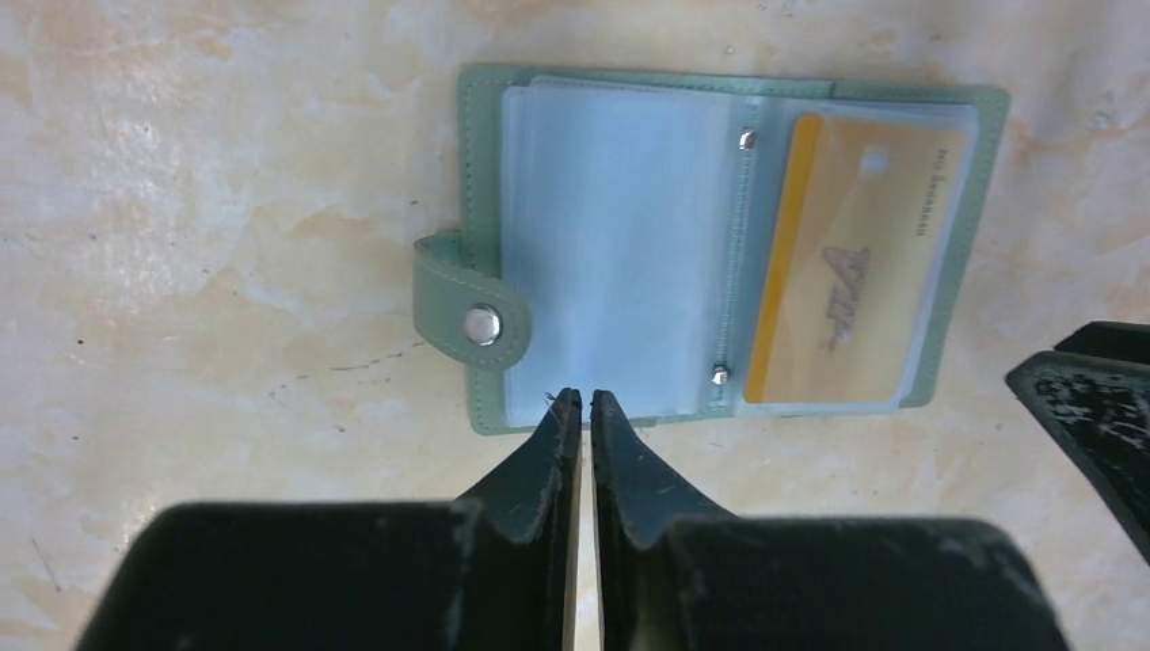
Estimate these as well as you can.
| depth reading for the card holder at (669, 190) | 0.167 m |
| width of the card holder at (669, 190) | 0.105 m |
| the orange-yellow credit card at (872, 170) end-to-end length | 0.090 m |
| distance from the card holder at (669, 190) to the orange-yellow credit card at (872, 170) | 0.061 m |
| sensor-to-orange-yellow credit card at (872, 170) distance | 0.171 m |
